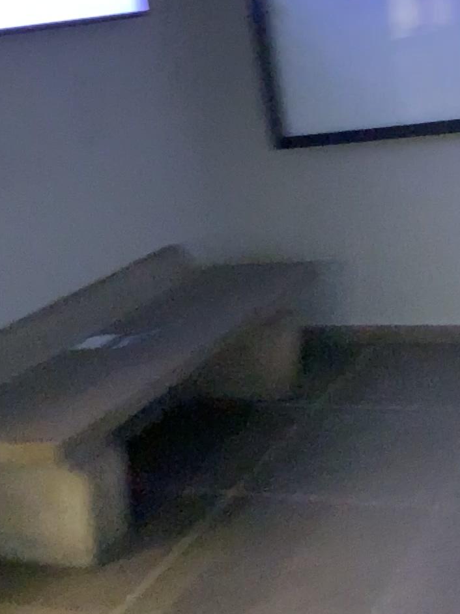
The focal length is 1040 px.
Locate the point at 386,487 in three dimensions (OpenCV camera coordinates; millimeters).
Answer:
(476, 551, 3143)

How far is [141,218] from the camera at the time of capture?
4.06 metres

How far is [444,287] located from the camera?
165 inches

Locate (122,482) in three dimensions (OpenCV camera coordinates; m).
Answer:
(-0.33, 0.54, 3.20)

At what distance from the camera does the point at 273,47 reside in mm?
4195

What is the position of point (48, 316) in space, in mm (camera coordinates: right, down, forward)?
(-601, 31, 3511)

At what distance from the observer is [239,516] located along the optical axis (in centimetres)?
314

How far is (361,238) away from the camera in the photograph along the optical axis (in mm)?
4308

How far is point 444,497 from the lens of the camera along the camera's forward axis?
119 inches

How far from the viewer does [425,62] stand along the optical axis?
3.91 metres

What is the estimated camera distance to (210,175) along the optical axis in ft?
14.4

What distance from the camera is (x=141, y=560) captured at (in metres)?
2.98

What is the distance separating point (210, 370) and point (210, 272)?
47cm
